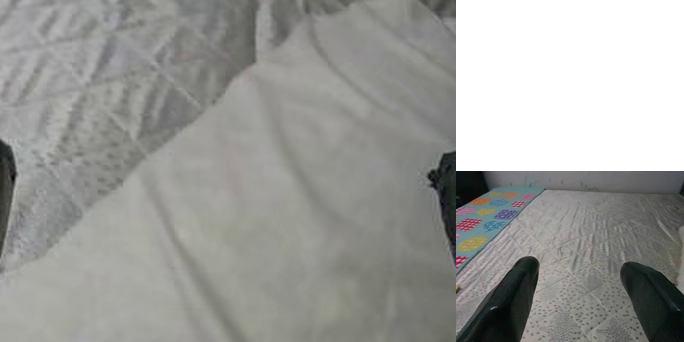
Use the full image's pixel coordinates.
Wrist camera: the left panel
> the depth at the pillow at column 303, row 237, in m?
Roughly 0.397 m from the viewpoint.
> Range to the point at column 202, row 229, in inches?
Close to 15.9 in.
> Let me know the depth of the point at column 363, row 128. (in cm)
Depth: 47.6 cm.
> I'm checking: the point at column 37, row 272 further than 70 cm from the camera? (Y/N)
N
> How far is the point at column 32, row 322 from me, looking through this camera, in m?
About 0.390 m from the camera.
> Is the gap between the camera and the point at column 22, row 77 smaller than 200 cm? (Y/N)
Y
